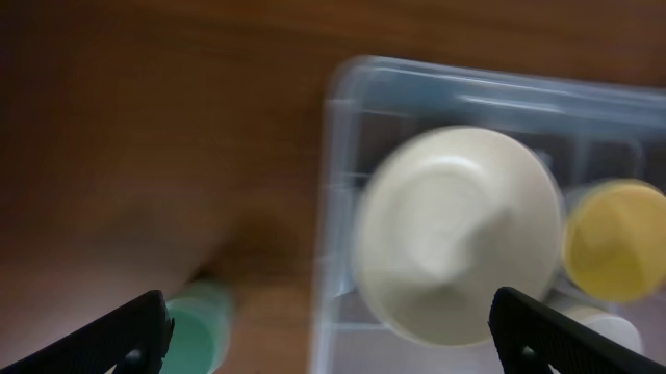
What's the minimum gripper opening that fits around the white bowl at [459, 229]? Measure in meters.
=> 0.193 meters
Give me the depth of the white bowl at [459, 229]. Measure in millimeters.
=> 354 millimeters
